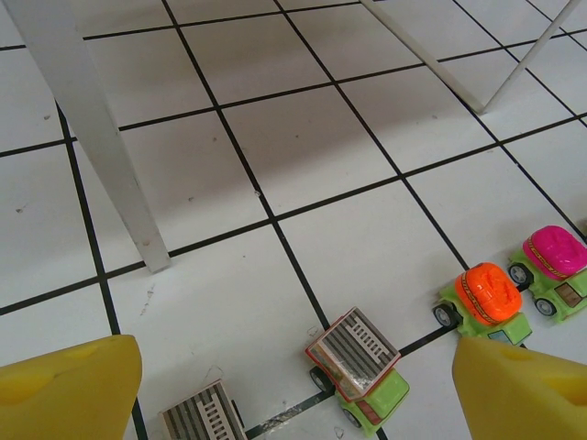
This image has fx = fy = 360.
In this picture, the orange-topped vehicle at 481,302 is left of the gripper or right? right
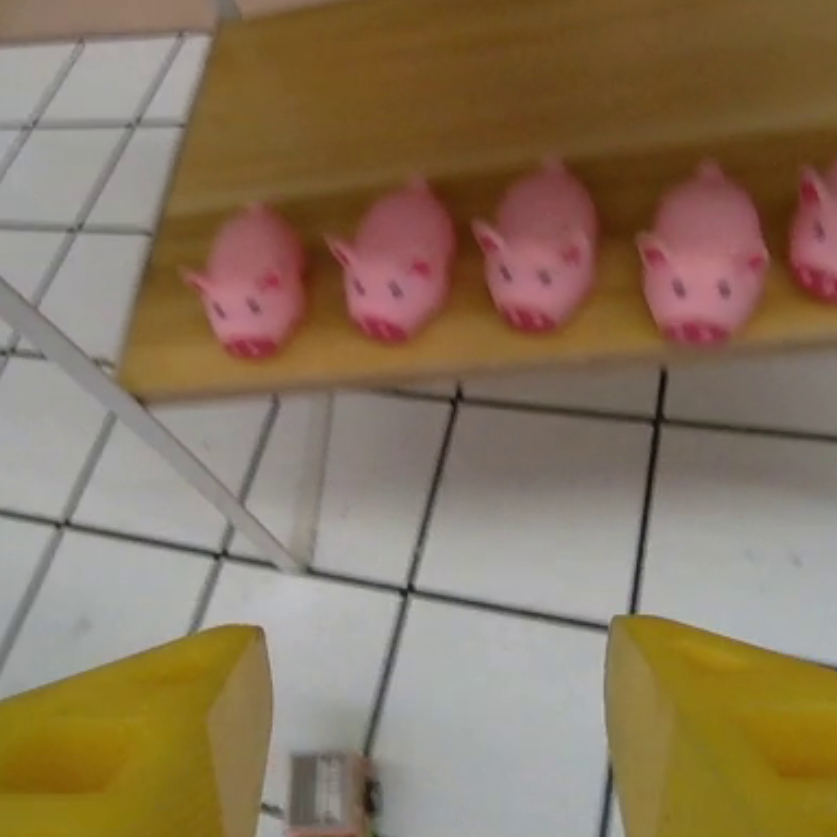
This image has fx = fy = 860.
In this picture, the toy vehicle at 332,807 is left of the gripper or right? left
